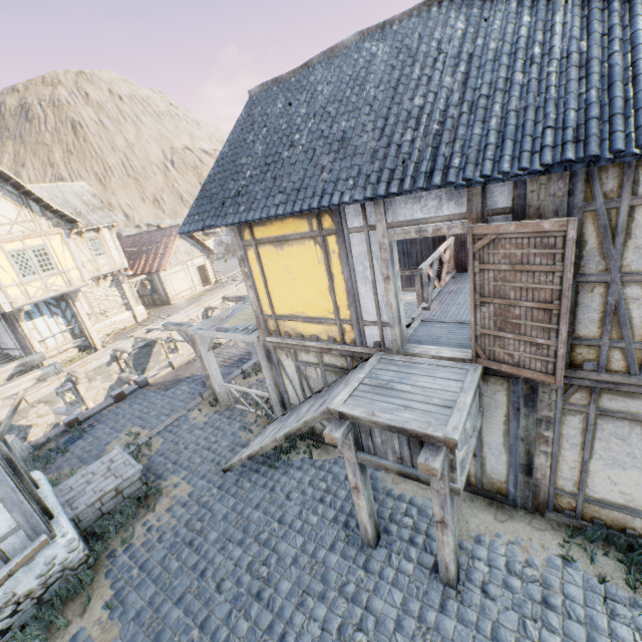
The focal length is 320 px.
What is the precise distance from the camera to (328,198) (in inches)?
196

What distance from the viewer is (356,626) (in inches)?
191

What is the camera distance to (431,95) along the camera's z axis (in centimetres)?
477

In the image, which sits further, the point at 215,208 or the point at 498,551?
the point at 215,208

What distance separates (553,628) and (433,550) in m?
1.72

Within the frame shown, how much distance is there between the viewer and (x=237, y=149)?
24.6 ft

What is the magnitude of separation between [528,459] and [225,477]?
22.0 feet

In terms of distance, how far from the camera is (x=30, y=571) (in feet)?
19.1

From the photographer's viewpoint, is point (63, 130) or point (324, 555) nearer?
point (324, 555)

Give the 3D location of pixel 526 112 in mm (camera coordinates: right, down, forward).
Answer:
(2375, -2410, 3717)

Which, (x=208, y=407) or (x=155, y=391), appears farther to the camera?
(x=155, y=391)

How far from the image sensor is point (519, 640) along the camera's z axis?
14.3 ft

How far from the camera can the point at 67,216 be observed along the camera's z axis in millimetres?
16469

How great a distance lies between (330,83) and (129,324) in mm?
22732

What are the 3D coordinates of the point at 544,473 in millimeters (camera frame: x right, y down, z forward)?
(3805, 2608, 5473)

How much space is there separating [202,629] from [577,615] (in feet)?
18.5

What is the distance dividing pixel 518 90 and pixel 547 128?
0.91m

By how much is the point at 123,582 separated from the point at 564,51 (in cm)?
1091

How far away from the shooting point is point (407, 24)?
612cm

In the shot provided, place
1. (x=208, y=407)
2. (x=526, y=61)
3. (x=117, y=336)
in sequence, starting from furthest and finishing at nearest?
(x=117, y=336) > (x=208, y=407) > (x=526, y=61)

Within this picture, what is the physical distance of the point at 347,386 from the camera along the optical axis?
17.4 ft

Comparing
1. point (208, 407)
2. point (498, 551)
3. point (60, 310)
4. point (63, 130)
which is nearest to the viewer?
point (498, 551)

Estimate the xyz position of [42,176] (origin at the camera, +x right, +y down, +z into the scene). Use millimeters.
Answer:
(-57234, -29803, 66000)
